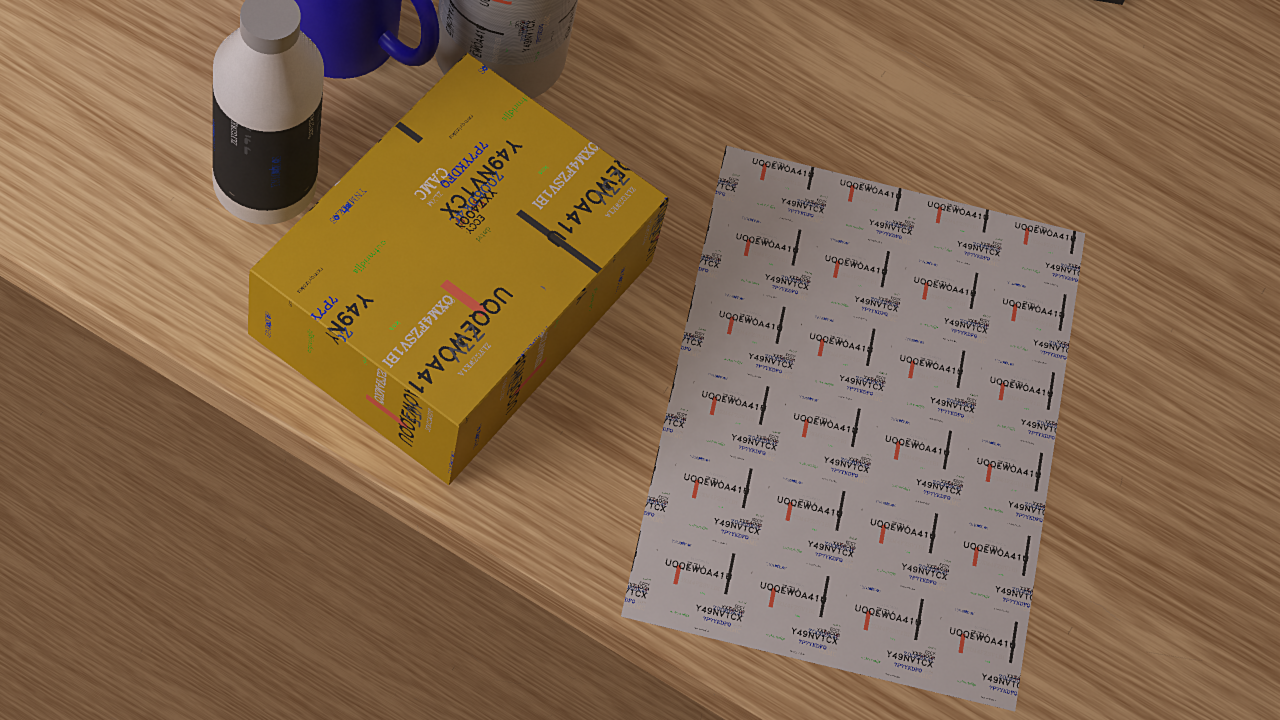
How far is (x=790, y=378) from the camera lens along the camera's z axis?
1557 millimetres

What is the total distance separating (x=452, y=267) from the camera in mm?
1481

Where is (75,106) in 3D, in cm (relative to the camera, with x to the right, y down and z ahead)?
(-31.1, -14.0, 157.7)

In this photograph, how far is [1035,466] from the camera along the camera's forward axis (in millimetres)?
1552

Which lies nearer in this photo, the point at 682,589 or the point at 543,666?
the point at 682,589

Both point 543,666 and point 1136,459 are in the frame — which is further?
point 543,666

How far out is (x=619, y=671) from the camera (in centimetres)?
240.2

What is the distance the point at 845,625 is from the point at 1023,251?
0.846 feet

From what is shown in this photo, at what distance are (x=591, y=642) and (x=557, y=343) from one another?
3.070 ft

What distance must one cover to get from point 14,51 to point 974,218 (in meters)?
0.545

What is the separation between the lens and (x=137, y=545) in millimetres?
2398

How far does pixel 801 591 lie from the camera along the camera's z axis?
59.01 inches

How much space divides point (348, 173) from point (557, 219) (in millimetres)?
112

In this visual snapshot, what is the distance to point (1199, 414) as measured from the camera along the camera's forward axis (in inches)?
62.24

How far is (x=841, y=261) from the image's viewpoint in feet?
5.236

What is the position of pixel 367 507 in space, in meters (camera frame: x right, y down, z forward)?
(-0.232, 0.126, 2.442)

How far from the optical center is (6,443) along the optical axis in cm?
242.5

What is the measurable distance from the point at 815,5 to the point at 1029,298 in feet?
0.724

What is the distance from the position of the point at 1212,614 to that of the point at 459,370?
0.423 m

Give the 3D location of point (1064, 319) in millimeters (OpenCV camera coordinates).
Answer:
(237, -23, 1598)

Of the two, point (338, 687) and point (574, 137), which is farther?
point (338, 687)
